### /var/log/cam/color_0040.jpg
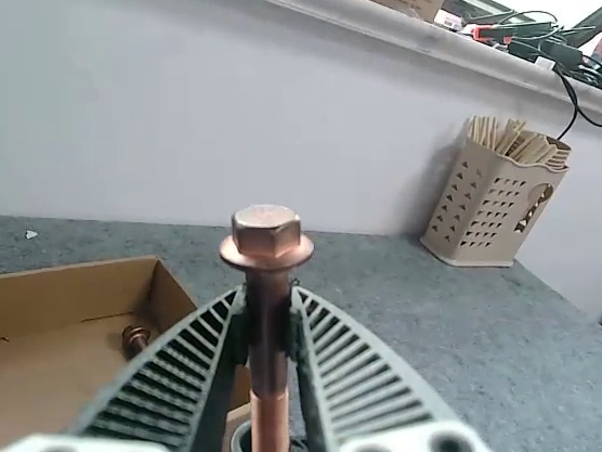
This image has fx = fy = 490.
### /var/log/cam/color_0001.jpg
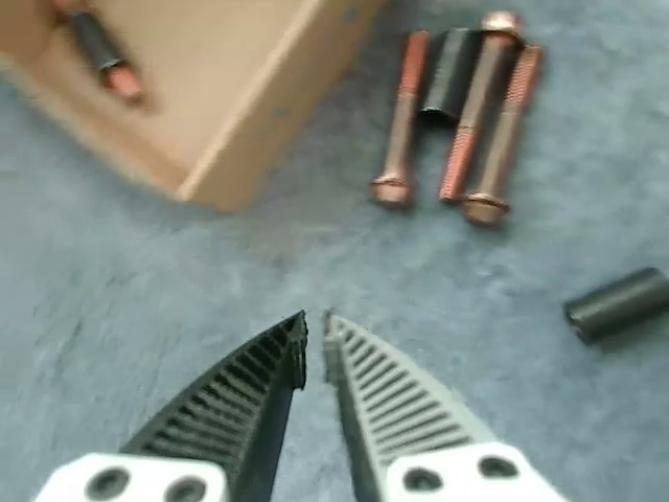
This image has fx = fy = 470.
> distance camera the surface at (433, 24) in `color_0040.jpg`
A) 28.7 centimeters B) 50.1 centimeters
B
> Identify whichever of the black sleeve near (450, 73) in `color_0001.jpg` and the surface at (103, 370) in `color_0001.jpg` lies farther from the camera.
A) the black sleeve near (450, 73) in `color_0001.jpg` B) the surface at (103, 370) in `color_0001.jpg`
B
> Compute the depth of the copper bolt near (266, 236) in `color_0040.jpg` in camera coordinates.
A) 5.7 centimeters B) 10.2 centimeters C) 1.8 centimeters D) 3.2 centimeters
B
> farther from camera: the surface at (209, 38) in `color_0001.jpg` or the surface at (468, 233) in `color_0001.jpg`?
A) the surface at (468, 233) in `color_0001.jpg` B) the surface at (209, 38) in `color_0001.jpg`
B
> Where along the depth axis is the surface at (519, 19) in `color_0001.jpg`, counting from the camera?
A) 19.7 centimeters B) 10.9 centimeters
A
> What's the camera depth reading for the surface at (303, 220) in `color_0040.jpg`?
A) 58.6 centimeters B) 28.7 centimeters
A
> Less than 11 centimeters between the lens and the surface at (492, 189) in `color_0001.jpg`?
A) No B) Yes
A
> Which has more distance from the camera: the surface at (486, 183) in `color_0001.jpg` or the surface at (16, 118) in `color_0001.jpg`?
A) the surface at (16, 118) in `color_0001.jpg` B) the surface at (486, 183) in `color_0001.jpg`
A
